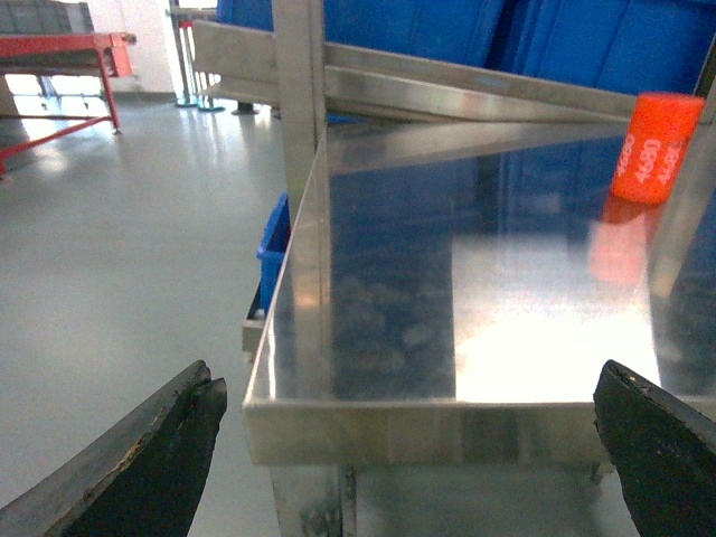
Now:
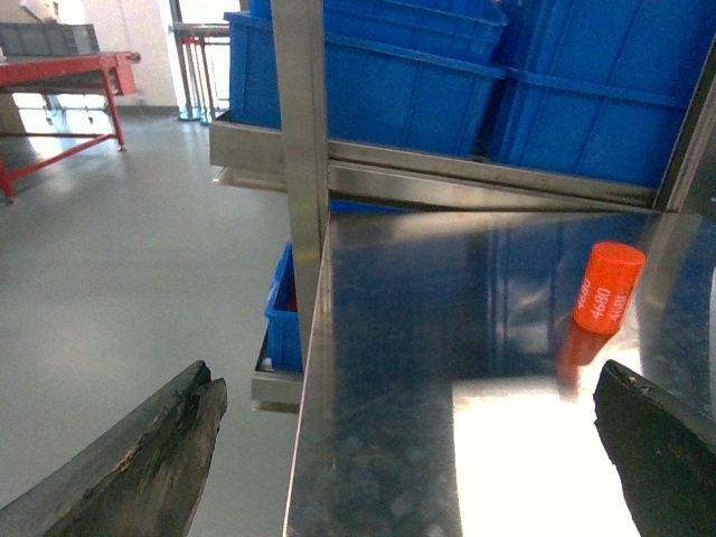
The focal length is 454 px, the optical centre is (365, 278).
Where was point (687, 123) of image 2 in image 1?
out of view
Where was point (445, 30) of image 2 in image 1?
out of view
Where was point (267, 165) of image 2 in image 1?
[259, 70]
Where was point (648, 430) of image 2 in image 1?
on the gripper
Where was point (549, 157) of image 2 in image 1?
[568, 68]
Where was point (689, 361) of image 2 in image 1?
out of view
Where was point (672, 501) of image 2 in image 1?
on the gripper
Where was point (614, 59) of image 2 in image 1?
out of view
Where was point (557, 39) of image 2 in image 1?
out of view
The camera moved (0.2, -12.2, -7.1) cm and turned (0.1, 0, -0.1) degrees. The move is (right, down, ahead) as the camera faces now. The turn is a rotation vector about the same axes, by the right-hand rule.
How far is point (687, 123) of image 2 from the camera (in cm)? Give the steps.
Match in image 1: out of view, so can't triangulate
Estimated depth ~ 69.5 cm
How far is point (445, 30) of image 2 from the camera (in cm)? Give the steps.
Match in image 1: out of view, so can't triangulate
Estimated depth ~ 73.2 cm
